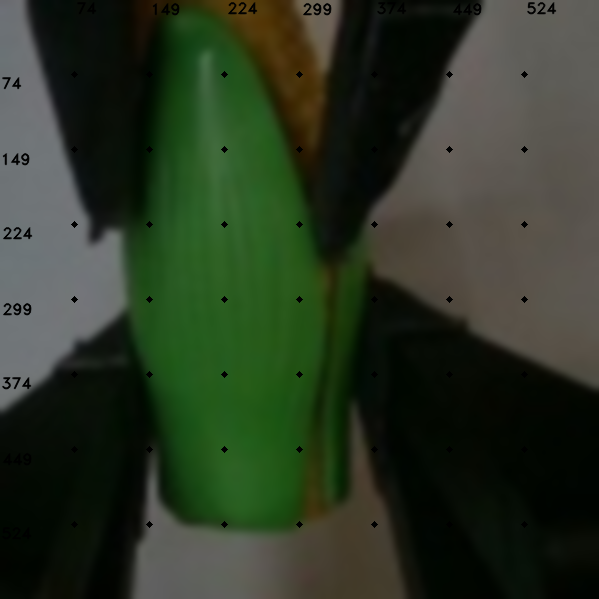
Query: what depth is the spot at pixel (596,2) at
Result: Roughly 25.2 cm
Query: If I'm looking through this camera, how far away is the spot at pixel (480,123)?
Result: Roughly 24.1 cm
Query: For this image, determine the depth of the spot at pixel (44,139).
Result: Roughly 23.9 cm
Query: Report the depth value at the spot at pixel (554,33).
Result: Roughly 24.9 cm
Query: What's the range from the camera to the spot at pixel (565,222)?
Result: Roughly 23.3 cm
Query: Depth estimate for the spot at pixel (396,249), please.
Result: Roughly 23.1 cm
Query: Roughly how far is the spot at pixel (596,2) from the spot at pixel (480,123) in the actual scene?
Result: Roughly 4.9 cm
